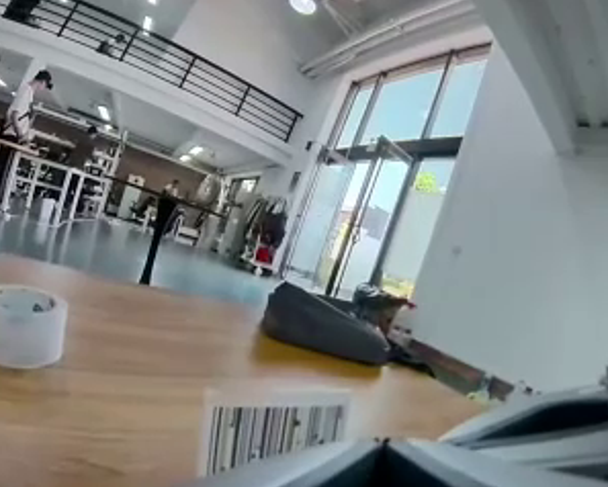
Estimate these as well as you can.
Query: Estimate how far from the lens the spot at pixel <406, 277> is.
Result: About 357 centimeters
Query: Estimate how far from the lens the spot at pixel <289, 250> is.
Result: About 477 centimeters
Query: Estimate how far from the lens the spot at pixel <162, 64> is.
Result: About 493 centimeters
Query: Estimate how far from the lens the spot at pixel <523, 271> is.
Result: About 219 centimeters
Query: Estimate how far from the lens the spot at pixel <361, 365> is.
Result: About 67 centimeters
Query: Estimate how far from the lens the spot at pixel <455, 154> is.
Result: About 345 centimeters
